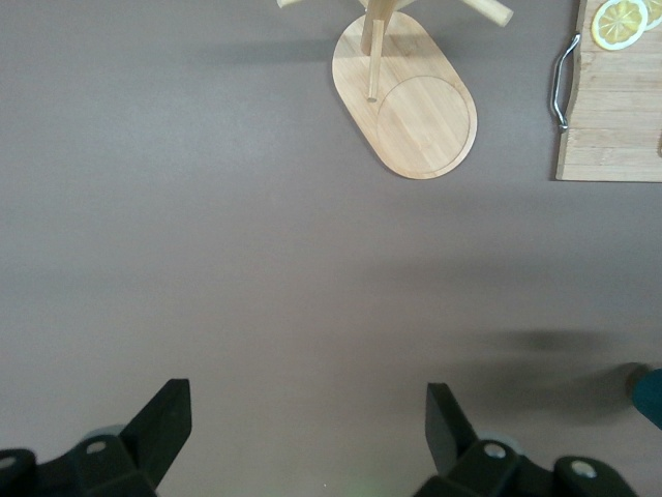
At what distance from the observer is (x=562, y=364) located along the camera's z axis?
1.954 ft

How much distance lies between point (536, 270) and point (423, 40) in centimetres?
34.4

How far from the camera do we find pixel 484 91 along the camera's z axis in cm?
51.2

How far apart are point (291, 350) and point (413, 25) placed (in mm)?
465

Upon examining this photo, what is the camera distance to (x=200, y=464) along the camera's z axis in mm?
642

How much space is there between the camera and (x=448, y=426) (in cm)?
12.0

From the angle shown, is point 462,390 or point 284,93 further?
point 462,390

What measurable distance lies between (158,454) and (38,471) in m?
0.03

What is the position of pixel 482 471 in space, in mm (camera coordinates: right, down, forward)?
(36, 53, 97)

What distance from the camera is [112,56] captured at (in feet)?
1.66

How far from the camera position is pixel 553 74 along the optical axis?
0.51m

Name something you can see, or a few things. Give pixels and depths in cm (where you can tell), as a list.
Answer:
- cup (651,396)
- rack (414,115): 51.2 cm
- board (615,115): 50.0 cm

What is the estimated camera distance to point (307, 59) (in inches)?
19.90

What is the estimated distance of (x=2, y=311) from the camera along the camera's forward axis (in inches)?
23.03

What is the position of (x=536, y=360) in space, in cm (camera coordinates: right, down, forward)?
(30.2, 16.1, 59.5)

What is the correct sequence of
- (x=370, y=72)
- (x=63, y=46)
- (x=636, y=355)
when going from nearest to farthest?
(x=370, y=72), (x=63, y=46), (x=636, y=355)

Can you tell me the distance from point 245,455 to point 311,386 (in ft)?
0.54

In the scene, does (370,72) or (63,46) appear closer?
(370,72)
